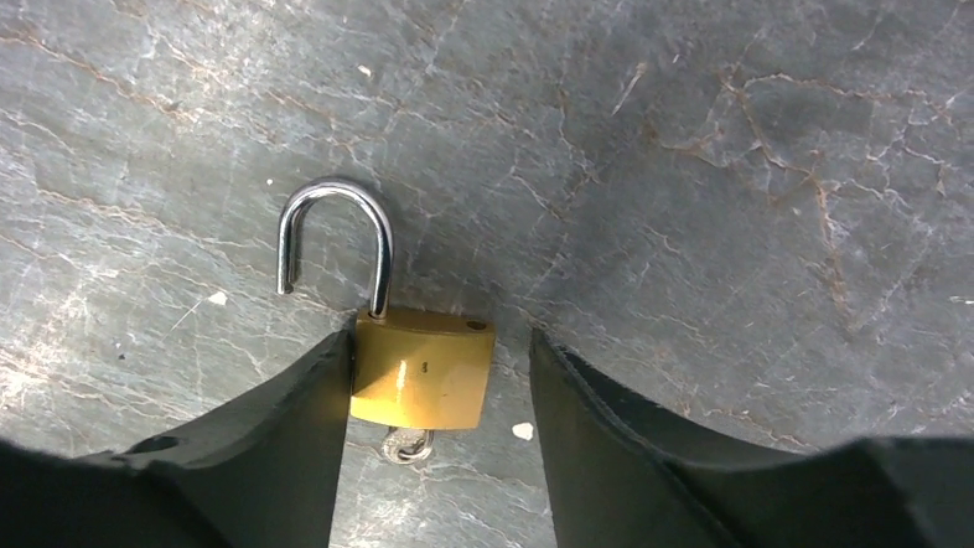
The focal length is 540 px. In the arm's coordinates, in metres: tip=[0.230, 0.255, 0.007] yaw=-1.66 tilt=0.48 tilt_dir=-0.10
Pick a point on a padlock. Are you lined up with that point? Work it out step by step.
Padlock: pixel (424, 351)
Spot straight below the gripper: (441, 341)
Offset right in the image ≈ -0.004 m
Offset up in the image ≈ 0.004 m
Image right, in the arm's axes = (cos(yaw), sin(yaw)) = (cos(-1.66), sin(-1.66)) = (-0.089, -0.996)
Image up, in the arm's axes = (-sin(yaw), cos(yaw)) = (0.996, -0.089)
Move = offset right × image right + offset up × image up = -0.004 × (-0.089, -0.996) + 0.004 × (0.996, -0.089) = (0.004, 0.004) m
Goal = tip + move = (0.230, 0.255) + (0.004, 0.004) = (0.234, 0.259) m
Distance to move = √(0.004² + 0.004²) = 0.006 m
Lined up (within 0.02 m)? 0.006 < 0.02, so yes
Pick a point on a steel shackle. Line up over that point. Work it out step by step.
Steel shackle: pixel (330, 185)
Spot straight below the gripper: (441, 341)
Offset right in the image ≈ -0.027 m
Offset up in the image ≈ 0.045 m
Image right, in the arm's axes = (cos(yaw), sin(yaw)) = (cos(-1.66), sin(-1.66)) = (-0.089, -0.996)
Image up, in the arm's axes = (-sin(yaw), cos(yaw)) = (0.996, -0.089)
Move = offset right × image right + offset up × image up = -0.027 × (-0.089, -0.996) + 0.045 × (0.996, -0.089) = (0.047, 0.023) m
Goal = tip + move = (0.230, 0.255) + (0.047, 0.023) = (0.277, 0.278) m
Distance to move = √(0.047² + 0.023²) = 0.052 m
Lined up already (within 0.02 m)? 0.052 ≥ 0.02, so no
